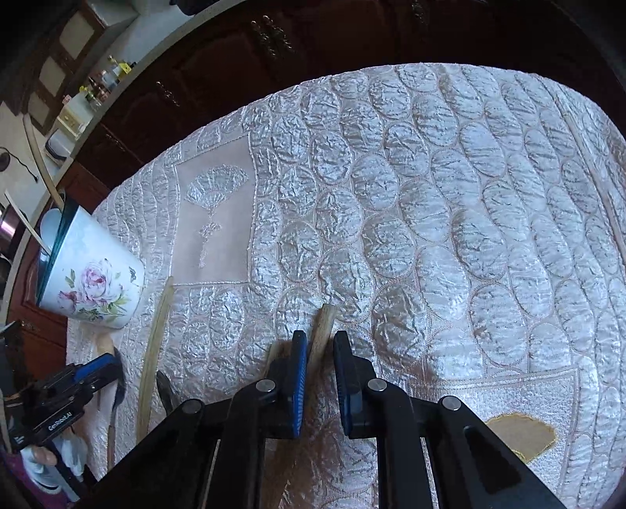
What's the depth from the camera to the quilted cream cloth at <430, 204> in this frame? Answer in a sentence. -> The quilted cream cloth at <430, 204> appears at a camera distance of 136 mm.
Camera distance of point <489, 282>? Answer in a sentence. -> Judging by eye, point <489, 282> is 109 mm from the camera.
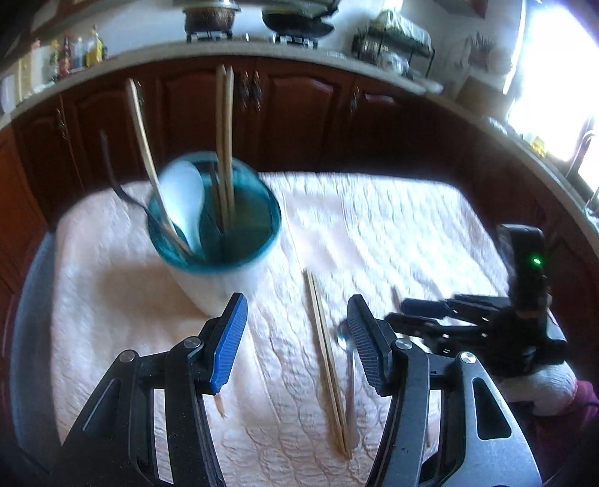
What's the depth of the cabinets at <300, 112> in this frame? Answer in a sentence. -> The cabinets at <300, 112> appear at a camera distance of 841 mm.
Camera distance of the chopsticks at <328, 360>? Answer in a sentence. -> Judging by eye, the chopsticks at <328, 360> are 237 mm from the camera.
